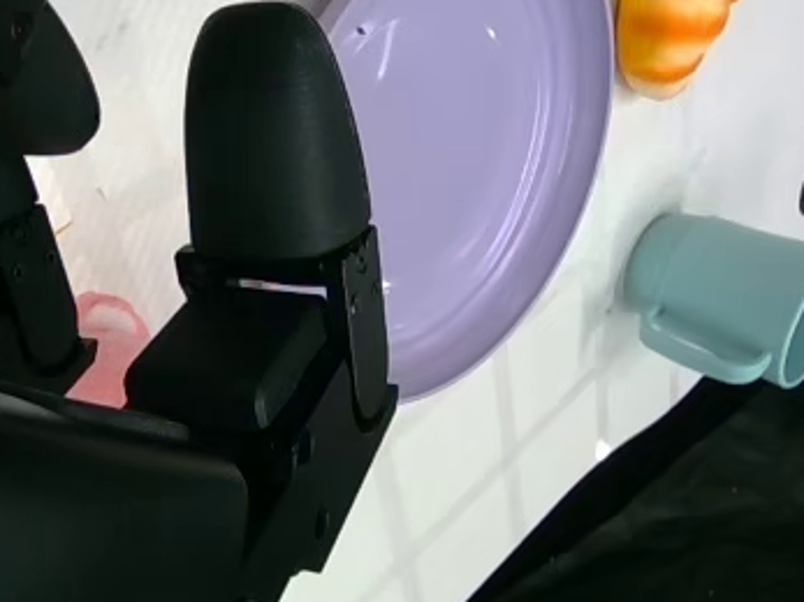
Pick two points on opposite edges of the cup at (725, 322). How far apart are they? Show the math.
Physical size ≈ 8.3 cm
Opposite edges: (711, 375), (751, 230)
Apparent size = √((751 − 711)² + (375 − 230)²) = 150 px
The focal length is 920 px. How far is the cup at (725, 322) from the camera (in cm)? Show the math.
Depth = focal length × physical size ÷ apparent size = 920 × 8.3 ÷ 150 = 50.9 cm
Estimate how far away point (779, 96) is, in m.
0.58
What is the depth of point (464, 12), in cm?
34.4
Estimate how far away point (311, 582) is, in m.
0.42
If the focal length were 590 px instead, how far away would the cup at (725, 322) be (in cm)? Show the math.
Depth = focal length × physical size ÷ apparent size = 590 × 8.3 ÷ 150 = 32.6 cm
